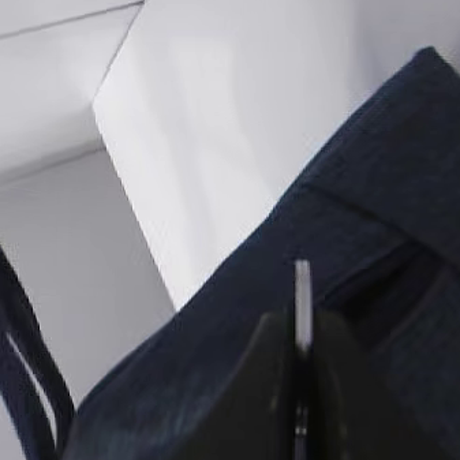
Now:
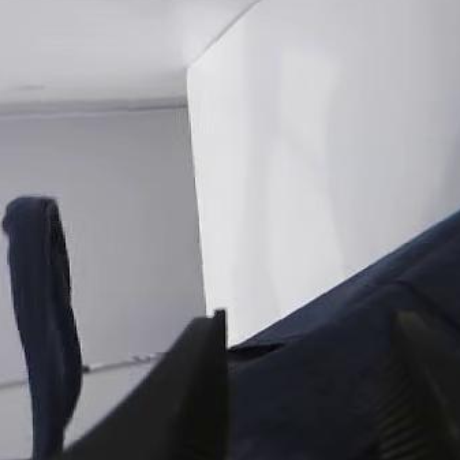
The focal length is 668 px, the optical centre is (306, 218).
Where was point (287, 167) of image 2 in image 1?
[221, 157]
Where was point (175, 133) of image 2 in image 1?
[102, 174]
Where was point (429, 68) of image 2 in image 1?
[319, 7]
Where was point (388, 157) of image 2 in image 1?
[311, 106]
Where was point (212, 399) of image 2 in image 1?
on the gripper
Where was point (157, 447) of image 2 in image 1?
on the gripper
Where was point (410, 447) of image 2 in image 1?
on the gripper
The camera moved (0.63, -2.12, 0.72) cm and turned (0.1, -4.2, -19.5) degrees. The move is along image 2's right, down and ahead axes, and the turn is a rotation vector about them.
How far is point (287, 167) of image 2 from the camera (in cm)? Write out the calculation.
Match in image 1: (221, 157)
Lens distortion: small
Corrected for the turn = (221, 157) rotated by (-0.1, 4.2, 19.5) degrees = (294, 142)
Parallax in y = 142 - 167 = -25 px
Pixels from centre = 142 - 218 = -76 px
Depth = (focal length * move down - pixels from centre * move ahead) / parallax = (668 * (-2.12) - (-76) * 0.72) / (-25) = (-1416.16 - (-54.72)) / (-25) = -1361.44 / (-25) = 54.5 cm
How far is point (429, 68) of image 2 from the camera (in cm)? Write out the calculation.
Match in image 1: (319, 7)
Lens distortion: small
Corrected for the turn = (319, 7) rotated by (-0.1, 4.2, 19.5) degrees = (437, 31)
Parallax in y = 31 - 68 = -37 px
Pixels from centre = 31 - 218 = -187 px
Depth = (focal length * move down - pixels from centre * move ahead) / parallax = (668 * (-2.12) - (-187) * 0.72) / (-37) = (-1416.16 - (-134.64)) / (-37) = -1281.52 / (-37) = 34.6 cm
